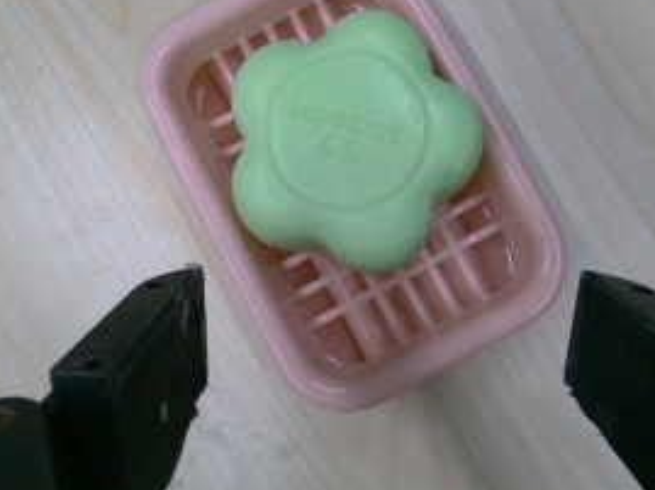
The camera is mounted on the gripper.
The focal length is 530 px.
Does the green flower-shaped soap located at column 356, row 140 fit in 1 inch of space side to side? Yes or no?
No
How far into the scene is the green flower-shaped soap located at column 356, row 140, counting from the camera? Answer in a sentence.
It's roughly 4.9 inches from the lens.
What is the direct line distance between the green flower-shaped soap located at column 356, row 140 and the pink soap dish located at column 500, row 286? Answer in a sentence.
The distance is about 2.4 inches.
